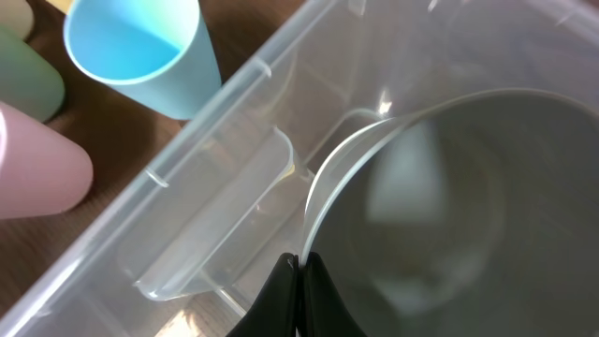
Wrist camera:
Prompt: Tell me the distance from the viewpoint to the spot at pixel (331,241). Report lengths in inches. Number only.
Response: 5.4

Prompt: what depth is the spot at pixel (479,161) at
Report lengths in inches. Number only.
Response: 5.3

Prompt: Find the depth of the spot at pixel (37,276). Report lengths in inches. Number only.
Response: 8.7

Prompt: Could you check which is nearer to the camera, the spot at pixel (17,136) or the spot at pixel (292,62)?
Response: spot at pixel (292,62)

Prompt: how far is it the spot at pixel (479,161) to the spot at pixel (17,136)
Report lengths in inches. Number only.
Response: 9.1

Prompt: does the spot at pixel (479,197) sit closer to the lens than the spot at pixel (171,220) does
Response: No.

